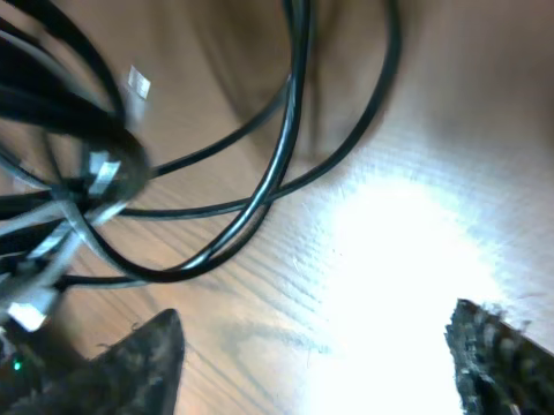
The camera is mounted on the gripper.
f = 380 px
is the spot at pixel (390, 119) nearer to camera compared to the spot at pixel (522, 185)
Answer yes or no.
No.
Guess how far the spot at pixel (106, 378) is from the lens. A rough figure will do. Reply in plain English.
I'd estimate 7 cm.
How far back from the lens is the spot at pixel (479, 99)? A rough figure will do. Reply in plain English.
Depth: 13 cm.
